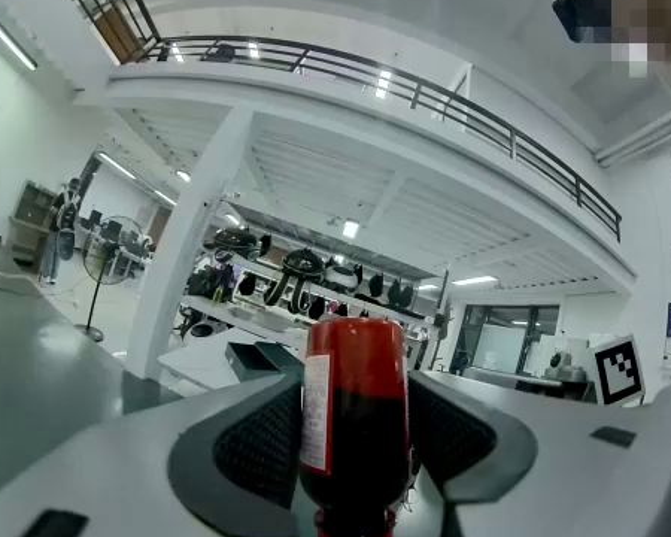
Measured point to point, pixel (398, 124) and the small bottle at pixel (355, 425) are 2.06 m apart.
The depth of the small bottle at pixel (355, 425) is 0.09 m.
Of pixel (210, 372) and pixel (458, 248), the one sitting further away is pixel (458, 248).
